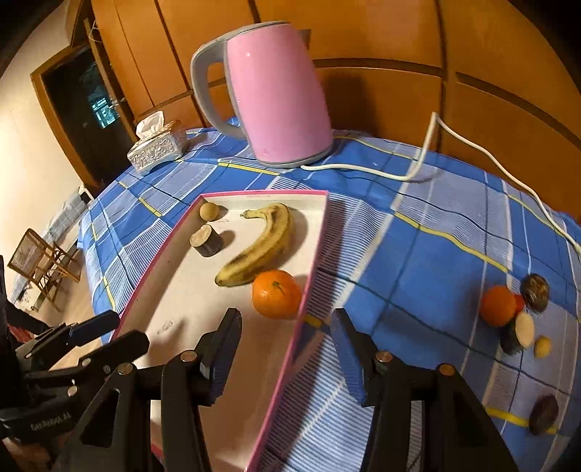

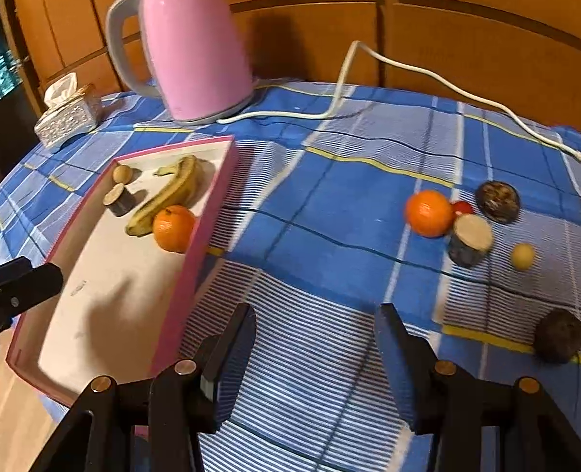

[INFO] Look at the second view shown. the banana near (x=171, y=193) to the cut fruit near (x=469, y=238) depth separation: 7.6 cm
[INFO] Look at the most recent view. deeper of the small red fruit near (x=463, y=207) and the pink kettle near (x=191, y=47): the pink kettle
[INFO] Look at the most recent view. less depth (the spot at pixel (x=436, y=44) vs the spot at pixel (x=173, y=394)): the spot at pixel (x=173, y=394)
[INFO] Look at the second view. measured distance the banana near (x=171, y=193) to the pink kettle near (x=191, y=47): 21.6 cm
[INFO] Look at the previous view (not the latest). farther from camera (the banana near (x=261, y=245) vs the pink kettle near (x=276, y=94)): the pink kettle
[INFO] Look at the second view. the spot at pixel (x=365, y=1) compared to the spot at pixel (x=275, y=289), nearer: the spot at pixel (x=275, y=289)
